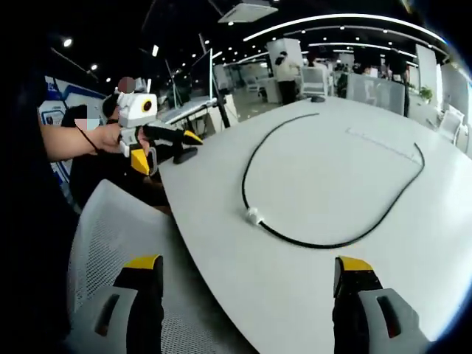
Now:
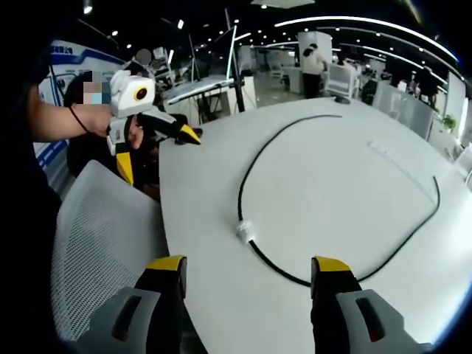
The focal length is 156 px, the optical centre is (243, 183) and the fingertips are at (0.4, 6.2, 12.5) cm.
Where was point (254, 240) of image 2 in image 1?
[263, 221]
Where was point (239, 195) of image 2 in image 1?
[242, 189]
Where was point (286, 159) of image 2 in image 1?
[277, 158]
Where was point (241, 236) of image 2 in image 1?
[251, 220]
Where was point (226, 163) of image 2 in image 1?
[225, 169]
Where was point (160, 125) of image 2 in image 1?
[165, 133]
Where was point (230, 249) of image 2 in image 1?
[242, 233]
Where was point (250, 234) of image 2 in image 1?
[258, 217]
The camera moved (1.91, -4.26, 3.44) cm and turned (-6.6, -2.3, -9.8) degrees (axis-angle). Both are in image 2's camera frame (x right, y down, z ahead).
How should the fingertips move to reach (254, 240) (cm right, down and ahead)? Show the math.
Same point in image 1: (263, 221)
Lens distortion: small
Without the rotation = (263, 221) rotated by (6.6, 2.3, 9.8) degrees = (264, 206)
Shift in y = 206 - 240 = -34 px
Pixels from centre = 206 - 183 = 23 px
Depth = (focal length · move down - pixels from centre · move ahead) / shift = (156 · (-4.26) - 23 · 3.44) / (-34) = (-664.56 - 79.12) / (-34) = -743.68 / (-34) = 21.9 cm
Right of the camera ≈ 1.7 cm
Down from the camera ≈ 8.5 cm
Offset = (right, down, depth) - fingertips = (1.7, 8.5, 21.9) - (0.4, 6.2, 12.5) = (1.3, 2.3, 9.4) cm
Between the fingers? no
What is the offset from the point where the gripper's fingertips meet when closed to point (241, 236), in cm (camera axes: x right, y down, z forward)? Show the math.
Same point in image 1: (251, 220)
Lens distortion: small
Without the rotation = (251, 220) rotated by (6.6, 2.3, 9.8) degrees = (252, 203)
Shift in y = 203 - 236 = -33 px
Pixels from centre = 203 - 183 = 20 px
Depth = (focal length · move down - pixels from centre · move ahead) / shift = (156 · (-4.26) - 20 · 3.44) / (-33) = (-664.56 - 68.8) / (-33) = -733.36 / (-33) = 22.2 cm
Right of the camera ≈ -0.2 cm
Down from the camera ≈ 7.9 cm
Offset = (right, down, depth) - fingertips = (-0.2, 7.9, 22.2) - (0.4, 6.2, 12.5) = (-0.6, 1.7, 9.7) cm
Between the fingers? no
